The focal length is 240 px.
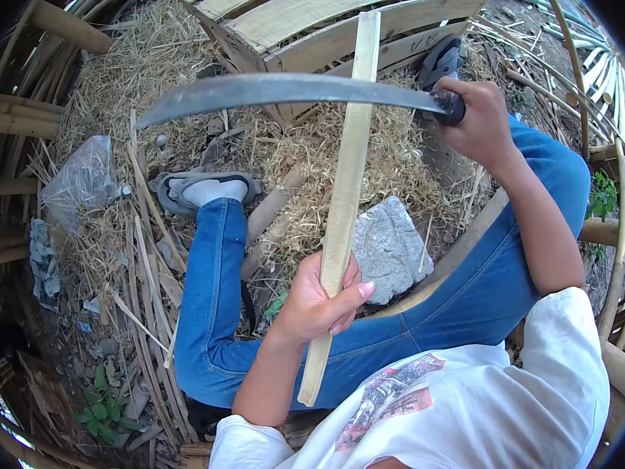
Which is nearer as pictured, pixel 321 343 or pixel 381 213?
pixel 321 343

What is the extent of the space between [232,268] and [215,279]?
0.158 feet

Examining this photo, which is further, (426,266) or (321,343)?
(426,266)

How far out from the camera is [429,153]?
0.569 metres

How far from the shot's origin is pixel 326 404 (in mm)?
358

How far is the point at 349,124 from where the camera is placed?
0.706ft

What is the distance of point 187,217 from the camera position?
650 mm

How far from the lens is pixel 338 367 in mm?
358

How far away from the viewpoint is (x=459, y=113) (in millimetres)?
182

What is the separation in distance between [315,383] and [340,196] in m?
0.230

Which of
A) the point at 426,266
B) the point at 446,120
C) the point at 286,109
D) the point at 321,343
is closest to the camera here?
the point at 446,120

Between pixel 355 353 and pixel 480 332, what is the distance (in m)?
0.222

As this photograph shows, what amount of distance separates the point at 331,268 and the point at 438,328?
0.775 ft

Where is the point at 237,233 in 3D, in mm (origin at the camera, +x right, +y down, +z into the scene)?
(-161, -3, 501)

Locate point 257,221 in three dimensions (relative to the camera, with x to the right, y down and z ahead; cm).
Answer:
(-12.8, -3.1, 54.8)

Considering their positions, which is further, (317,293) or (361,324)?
(361,324)

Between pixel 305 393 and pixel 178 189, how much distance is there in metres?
0.525

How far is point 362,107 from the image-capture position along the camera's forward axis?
20.8 cm

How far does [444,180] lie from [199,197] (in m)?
0.629

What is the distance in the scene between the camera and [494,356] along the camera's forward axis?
275 mm

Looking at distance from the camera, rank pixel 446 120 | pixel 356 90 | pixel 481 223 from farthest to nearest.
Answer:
pixel 481 223
pixel 446 120
pixel 356 90

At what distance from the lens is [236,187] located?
542 mm

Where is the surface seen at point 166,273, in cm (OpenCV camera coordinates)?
(-40.0, 10.5, 56.6)
